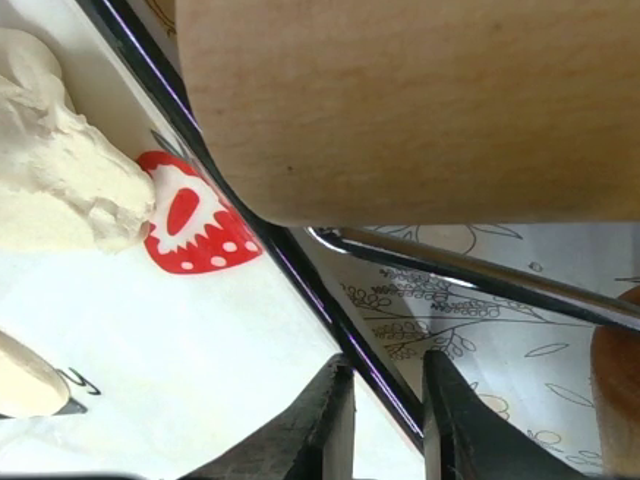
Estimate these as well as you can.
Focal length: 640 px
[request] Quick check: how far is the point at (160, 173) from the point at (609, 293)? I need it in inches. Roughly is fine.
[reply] 4 in.
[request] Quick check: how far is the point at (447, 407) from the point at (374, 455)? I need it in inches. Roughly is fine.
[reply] 4 in.
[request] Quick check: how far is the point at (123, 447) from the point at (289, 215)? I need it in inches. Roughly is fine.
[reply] 8 in.
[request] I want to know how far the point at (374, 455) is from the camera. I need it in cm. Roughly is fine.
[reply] 19 cm.
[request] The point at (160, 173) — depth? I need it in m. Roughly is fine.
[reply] 0.13 m.
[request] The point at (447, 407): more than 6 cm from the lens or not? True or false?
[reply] True.
